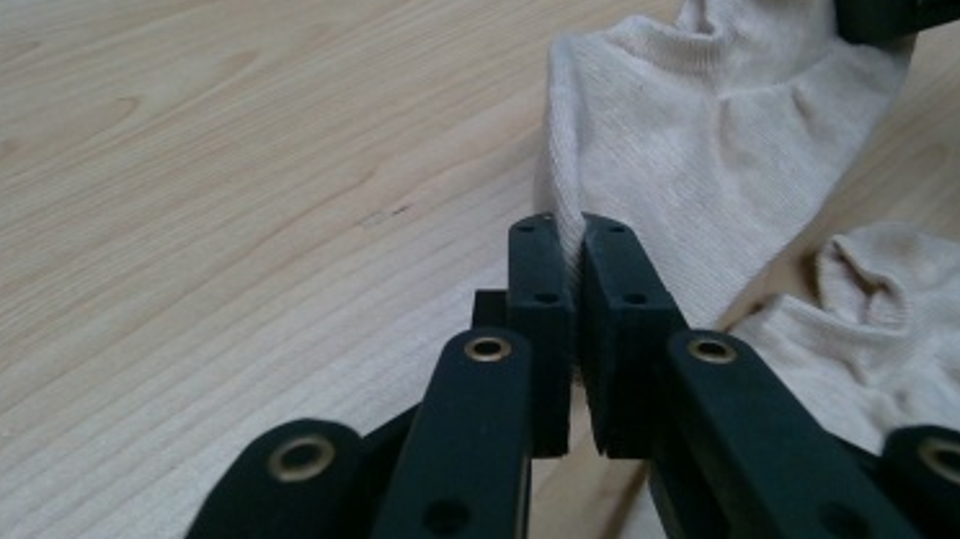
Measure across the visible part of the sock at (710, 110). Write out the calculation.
Real size ≈ 7.6 cm
Endpoints: (619, 26), (816, 208)
Size in the image = sqrt((816 - 619)^2 + (208 - 26)^2) = 268 px
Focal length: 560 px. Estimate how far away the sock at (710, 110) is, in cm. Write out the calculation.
Distance from the camera = focal length * real size / size in the image = 560 * 7.6 / 268 = 15.9 cm
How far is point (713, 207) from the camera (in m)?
0.14
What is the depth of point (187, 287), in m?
0.17
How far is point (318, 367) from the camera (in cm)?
15.6
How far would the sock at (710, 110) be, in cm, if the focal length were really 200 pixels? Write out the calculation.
Distance from the camera = focal length * real size / size in the image = 200 * 7.6 / 268 = 5.7 cm
